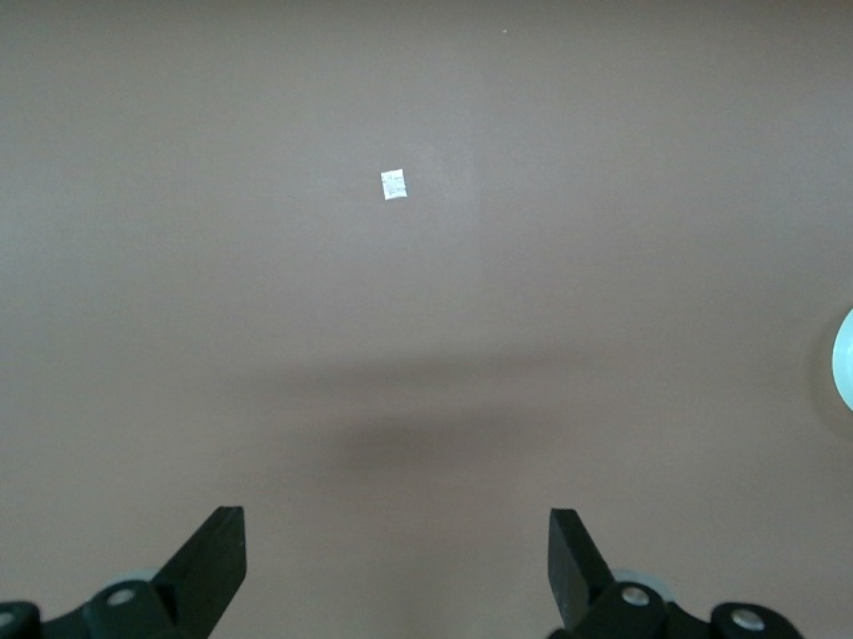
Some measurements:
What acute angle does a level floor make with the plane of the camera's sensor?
8°
